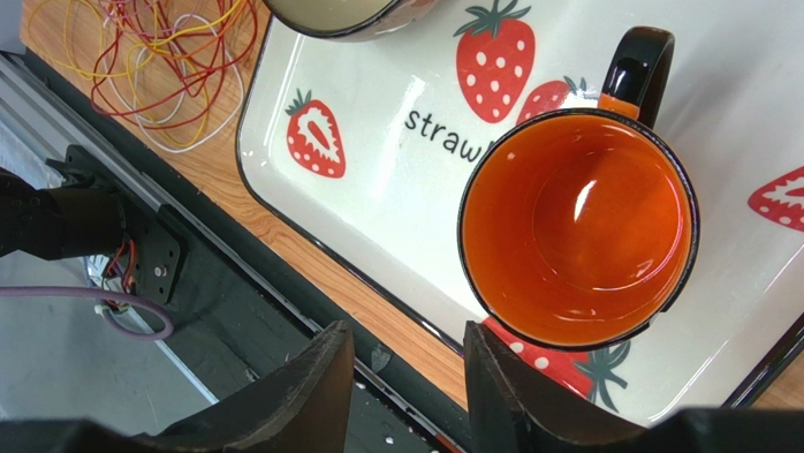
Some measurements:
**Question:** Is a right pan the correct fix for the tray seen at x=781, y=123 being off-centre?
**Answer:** Yes.

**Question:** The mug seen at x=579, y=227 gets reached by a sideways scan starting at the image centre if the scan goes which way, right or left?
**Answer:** Right.

